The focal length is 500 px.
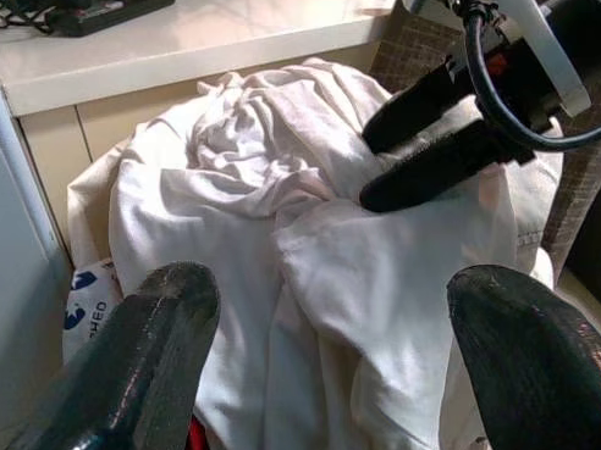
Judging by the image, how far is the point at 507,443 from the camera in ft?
0.257

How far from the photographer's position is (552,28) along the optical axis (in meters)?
0.232

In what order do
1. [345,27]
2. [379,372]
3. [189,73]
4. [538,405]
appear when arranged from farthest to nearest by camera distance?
[345,27]
[189,73]
[379,372]
[538,405]

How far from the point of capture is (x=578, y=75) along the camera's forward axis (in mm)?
232

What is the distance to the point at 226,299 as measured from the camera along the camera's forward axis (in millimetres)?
291

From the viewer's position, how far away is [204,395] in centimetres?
27.0

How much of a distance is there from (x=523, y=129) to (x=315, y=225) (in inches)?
4.71

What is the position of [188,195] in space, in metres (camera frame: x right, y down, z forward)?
(-0.077, -0.020, 0.341)

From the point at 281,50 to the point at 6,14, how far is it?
38.7 cm

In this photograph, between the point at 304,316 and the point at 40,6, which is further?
the point at 40,6

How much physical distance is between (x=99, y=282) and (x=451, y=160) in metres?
0.246

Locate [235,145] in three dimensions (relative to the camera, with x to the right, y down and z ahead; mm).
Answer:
(-48, -58, 364)

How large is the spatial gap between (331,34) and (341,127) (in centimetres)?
43.7

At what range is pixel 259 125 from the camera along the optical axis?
1.219ft

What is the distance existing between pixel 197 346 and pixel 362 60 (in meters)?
0.739

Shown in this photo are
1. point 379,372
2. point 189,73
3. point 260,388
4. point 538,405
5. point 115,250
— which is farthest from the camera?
point 189,73

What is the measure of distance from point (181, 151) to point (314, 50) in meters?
0.403

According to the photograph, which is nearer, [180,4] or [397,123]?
[397,123]

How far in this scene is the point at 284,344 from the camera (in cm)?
27.1

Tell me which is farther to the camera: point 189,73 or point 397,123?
point 189,73

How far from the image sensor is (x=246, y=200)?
31.6 cm

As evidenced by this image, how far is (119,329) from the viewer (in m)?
0.070

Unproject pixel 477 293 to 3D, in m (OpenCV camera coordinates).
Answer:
(0.032, 0.013, 0.090)
